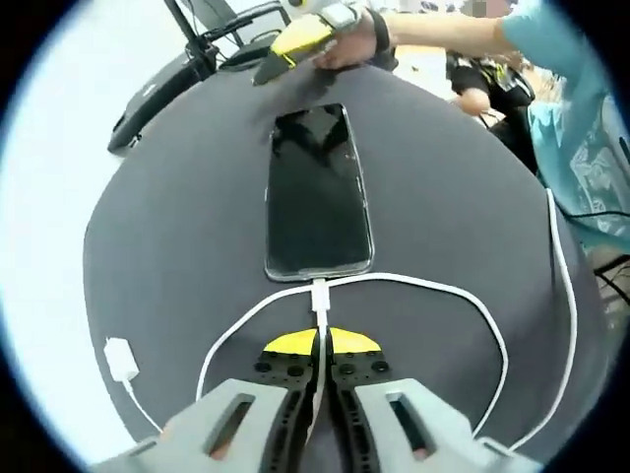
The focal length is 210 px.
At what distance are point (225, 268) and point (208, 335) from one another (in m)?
0.059

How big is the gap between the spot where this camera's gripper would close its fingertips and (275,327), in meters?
0.031

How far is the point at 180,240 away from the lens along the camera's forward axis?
0.174 meters

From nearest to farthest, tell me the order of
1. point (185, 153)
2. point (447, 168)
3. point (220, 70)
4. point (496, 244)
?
point (496, 244)
point (447, 168)
point (185, 153)
point (220, 70)

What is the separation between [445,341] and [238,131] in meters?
0.281

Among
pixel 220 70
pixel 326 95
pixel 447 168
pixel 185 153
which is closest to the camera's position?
pixel 447 168

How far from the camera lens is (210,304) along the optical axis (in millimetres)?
147

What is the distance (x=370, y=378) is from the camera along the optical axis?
0.199 feet

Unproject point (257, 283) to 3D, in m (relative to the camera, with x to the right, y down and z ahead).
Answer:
(-0.045, 0.034, 0.145)

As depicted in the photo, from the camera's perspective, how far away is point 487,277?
0.112m

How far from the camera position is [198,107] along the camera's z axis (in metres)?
0.271

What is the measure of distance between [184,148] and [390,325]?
31.8 cm

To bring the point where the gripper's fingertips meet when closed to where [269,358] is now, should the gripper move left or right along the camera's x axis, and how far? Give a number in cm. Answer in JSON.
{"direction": "left", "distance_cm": 1.9}

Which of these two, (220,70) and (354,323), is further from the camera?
(220,70)

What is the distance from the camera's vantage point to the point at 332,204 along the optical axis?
0.147 meters

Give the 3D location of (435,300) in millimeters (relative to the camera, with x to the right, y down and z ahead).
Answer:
(76, 41, 117)

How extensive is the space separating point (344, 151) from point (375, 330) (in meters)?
0.137

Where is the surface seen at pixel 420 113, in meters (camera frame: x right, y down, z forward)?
(0.104, -0.127, 0.169)

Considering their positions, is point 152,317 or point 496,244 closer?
point 496,244

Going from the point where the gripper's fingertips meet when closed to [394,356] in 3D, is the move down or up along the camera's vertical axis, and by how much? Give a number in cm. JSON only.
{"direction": "down", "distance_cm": 2.5}

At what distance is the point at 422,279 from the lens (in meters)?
0.123

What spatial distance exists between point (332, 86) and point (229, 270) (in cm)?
23.5

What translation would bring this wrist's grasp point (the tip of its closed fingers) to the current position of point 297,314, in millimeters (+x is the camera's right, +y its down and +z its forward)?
(-12, 1, 7)

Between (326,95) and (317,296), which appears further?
(326,95)

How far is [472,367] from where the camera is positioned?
0.093 meters

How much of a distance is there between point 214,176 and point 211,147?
0.179 ft

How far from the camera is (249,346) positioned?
130 millimetres
